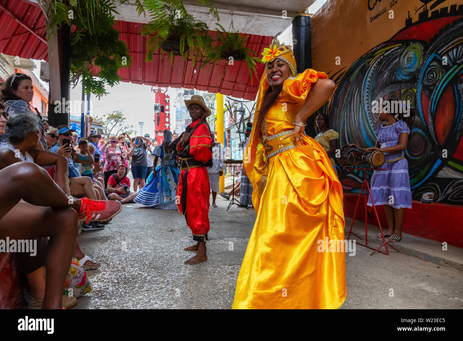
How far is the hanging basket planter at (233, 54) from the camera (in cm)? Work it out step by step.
Opposite edges: (221, 55), (245, 55)
Physical size: about 35.8 cm
Size in the image = 245 - 221 = 24 px
Focal length: about 280 px
Depth = focal length * physical size / size in the image = 280 * 35.8 / 24 = 417.7 cm
